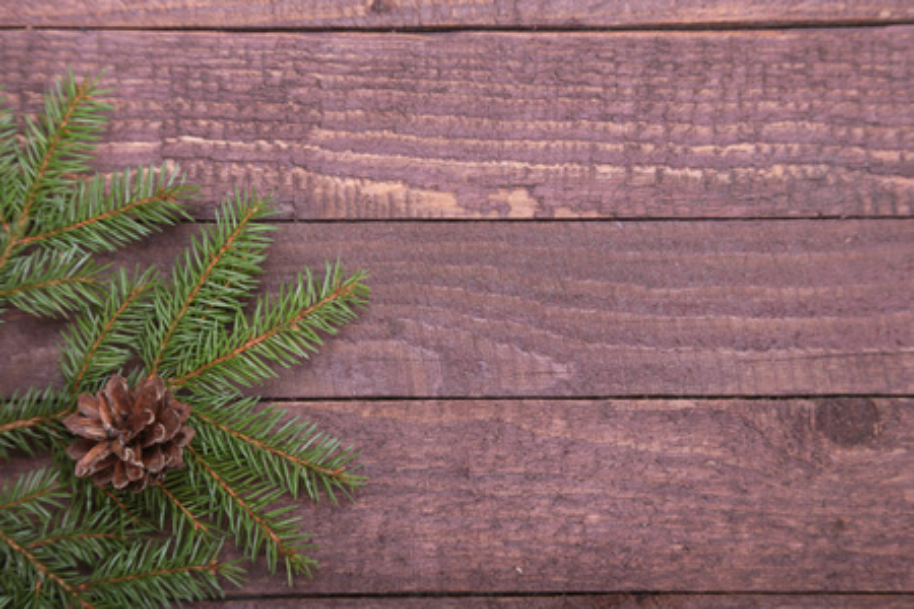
The estimated distance from the pine cone at (128,435) to the fir branch at (273,333) is 0.078 meters.
The fir branch at (273,333) sits 0.519 meters from the camera.
Along the camera's viewing axis, the pine cone at (128,435) is 0.491 meters out.
The range from the camera to the point at (478,204) is 0.549 meters.
The depth of the point at (669,350) is 0.546 meters.
